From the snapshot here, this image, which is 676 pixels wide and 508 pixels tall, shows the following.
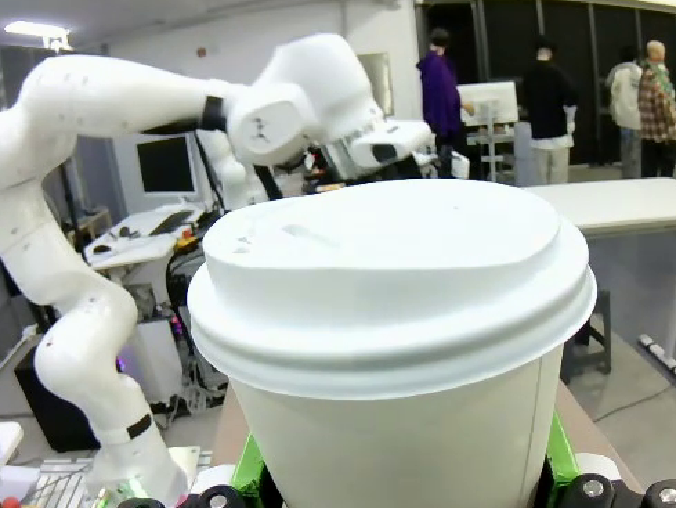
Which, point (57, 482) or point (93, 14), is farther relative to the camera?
point (93, 14)

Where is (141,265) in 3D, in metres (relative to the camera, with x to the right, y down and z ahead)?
(-1.019, 0.046, 2.487)

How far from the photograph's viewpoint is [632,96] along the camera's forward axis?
4.400 meters

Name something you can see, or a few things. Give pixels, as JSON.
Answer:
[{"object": "tall white cup", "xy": [390, 360]}]

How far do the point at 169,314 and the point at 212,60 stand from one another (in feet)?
14.925

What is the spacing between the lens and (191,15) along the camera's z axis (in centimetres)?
573.2

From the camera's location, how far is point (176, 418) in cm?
236.2

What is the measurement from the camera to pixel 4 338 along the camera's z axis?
10.739ft

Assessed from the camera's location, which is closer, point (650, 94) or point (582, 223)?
point (582, 223)

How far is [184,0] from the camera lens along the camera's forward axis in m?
4.814

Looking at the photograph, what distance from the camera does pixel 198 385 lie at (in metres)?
2.438

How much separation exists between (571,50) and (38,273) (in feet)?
23.491

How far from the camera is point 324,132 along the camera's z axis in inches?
22.39

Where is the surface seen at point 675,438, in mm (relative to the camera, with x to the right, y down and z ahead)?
(1371, 735, 1631)

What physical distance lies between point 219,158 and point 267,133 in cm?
162.8

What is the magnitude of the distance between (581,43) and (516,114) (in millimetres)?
2497

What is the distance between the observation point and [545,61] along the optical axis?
389.2 centimetres

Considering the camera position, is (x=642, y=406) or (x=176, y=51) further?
(x=176, y=51)
